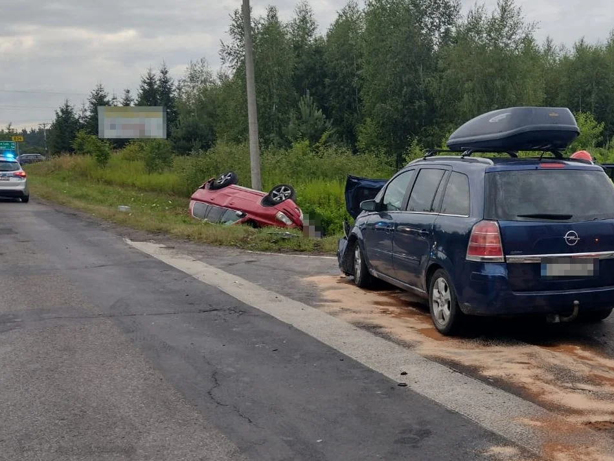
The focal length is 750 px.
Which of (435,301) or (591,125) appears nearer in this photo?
(435,301)

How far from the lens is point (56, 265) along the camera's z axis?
11.5 m

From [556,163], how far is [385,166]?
24.2 metres

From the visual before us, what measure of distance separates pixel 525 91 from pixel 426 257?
1781 inches

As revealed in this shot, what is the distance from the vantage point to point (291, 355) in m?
6.22

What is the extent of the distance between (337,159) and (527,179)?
1937 cm

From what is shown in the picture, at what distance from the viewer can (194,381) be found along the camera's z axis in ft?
18.1

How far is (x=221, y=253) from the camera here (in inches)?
522

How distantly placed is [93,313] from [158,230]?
8.77 metres

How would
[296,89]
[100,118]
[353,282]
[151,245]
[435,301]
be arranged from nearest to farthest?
[435,301] → [353,282] → [151,245] → [100,118] → [296,89]

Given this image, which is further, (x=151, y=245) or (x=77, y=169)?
(x=77, y=169)

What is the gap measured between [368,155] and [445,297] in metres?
23.6

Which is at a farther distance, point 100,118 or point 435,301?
point 100,118

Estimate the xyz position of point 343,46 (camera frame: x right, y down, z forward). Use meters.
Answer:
(2.86, -14.39, 58.88)

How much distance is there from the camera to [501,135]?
7675mm

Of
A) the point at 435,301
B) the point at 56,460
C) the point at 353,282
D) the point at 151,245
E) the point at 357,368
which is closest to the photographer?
the point at 56,460

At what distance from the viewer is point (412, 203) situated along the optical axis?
7.92m

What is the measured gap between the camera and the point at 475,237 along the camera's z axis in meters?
6.43

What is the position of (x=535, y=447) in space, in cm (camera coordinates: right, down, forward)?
(127, 120, 417)

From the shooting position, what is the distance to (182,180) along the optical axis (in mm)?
29744

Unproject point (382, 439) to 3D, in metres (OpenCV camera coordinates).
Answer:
(0.43, 1.20, 4.34)

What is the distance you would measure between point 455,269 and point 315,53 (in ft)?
175

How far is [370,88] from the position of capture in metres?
51.5
